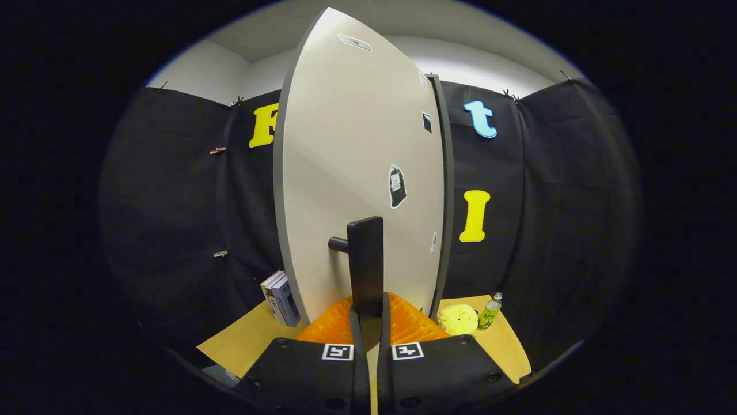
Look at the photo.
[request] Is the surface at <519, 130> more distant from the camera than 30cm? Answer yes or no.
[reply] Yes.
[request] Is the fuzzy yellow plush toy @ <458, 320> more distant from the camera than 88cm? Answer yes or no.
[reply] No.
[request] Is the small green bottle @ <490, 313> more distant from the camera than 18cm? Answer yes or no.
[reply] Yes.
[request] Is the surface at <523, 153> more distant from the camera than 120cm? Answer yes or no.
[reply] No.
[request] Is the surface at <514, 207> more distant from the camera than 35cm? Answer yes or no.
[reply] Yes.
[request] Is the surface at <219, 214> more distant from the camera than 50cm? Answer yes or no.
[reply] Yes.
